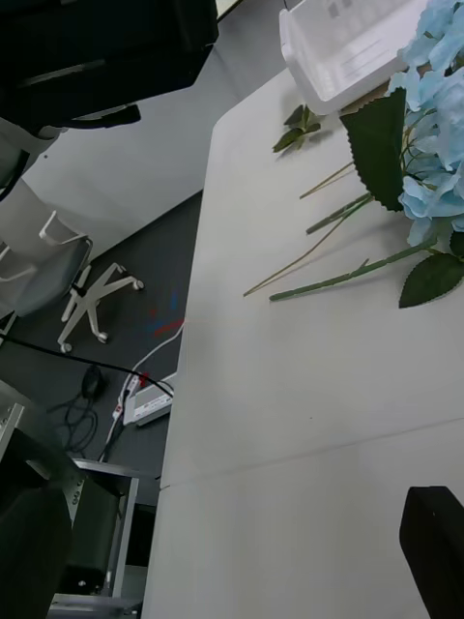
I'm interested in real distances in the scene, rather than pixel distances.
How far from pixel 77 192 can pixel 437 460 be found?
2851 mm

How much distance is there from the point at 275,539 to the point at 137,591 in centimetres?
37.0

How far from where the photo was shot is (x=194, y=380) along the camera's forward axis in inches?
16.55

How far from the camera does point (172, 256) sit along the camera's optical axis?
236.4cm

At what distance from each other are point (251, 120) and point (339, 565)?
31.50 inches

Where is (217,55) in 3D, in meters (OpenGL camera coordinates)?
(-0.048, 1.346, -1.984)

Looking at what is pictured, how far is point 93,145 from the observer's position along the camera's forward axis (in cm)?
237.8

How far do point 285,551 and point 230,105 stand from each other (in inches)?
92.54

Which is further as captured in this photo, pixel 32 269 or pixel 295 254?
pixel 32 269

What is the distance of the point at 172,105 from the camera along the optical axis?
2.185 metres

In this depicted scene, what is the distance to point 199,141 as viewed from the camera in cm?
235.1

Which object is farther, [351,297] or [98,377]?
[98,377]

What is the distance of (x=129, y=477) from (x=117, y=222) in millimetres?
2529

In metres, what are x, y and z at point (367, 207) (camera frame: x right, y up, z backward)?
(0.156, 0.114, -0.419)

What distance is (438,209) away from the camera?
290 mm

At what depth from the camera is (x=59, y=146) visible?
2.391 metres

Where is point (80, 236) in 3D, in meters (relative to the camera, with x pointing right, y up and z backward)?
(-0.864, 0.439, -2.236)

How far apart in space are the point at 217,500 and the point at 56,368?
2.399 metres

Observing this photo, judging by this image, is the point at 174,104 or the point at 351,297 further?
the point at 174,104

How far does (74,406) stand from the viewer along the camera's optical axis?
6.640ft

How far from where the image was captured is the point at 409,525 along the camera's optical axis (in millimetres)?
95

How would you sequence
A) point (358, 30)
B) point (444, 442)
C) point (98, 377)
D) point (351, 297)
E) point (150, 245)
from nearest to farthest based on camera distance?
point (444, 442), point (351, 297), point (358, 30), point (98, 377), point (150, 245)

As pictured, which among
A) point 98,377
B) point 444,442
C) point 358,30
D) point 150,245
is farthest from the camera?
point 150,245
